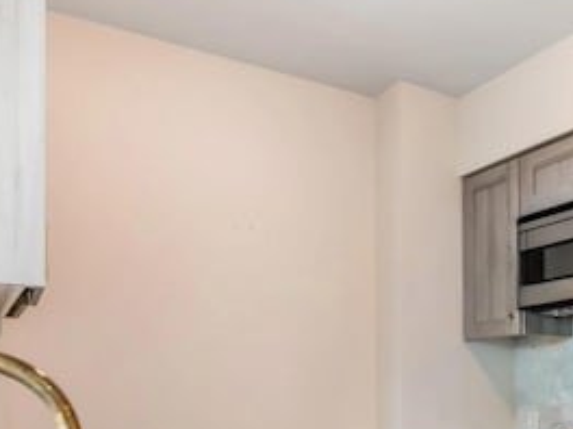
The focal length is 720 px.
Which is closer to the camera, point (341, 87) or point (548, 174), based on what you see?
point (548, 174)

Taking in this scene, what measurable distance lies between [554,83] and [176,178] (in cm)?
160

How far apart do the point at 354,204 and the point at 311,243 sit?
308 mm

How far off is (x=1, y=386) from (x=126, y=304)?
0.52 meters

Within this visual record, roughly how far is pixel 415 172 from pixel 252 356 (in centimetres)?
113

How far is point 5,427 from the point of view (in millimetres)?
2623

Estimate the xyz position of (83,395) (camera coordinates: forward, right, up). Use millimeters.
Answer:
(2776, -746, -685)

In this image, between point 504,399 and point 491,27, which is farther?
point 504,399

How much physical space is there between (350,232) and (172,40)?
3.70 ft

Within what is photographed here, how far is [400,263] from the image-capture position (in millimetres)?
3223

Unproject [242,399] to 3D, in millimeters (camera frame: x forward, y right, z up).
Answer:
(3044, -183, -791)

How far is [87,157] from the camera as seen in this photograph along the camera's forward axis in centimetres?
295

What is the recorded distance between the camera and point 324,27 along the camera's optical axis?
2.93 m

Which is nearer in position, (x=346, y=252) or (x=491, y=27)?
(x=491, y=27)

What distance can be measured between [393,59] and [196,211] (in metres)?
1.07

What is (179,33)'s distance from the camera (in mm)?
3077

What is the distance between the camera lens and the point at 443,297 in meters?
3.28

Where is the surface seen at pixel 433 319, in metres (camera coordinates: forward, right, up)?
(3.24, 0.68, -0.49)

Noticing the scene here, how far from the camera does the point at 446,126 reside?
3.46 m

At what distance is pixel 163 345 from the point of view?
2.95 metres

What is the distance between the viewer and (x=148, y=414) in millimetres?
2872
